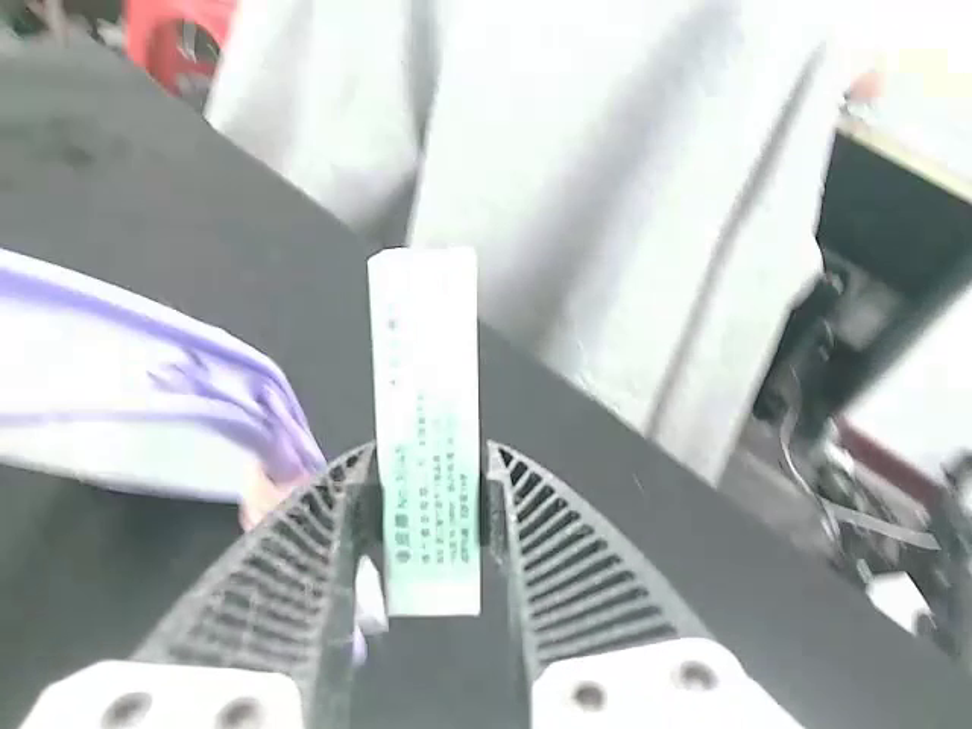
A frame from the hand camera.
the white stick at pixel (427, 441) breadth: 1.9cm.
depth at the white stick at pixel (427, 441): 12.5cm.
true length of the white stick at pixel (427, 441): 6.8cm.
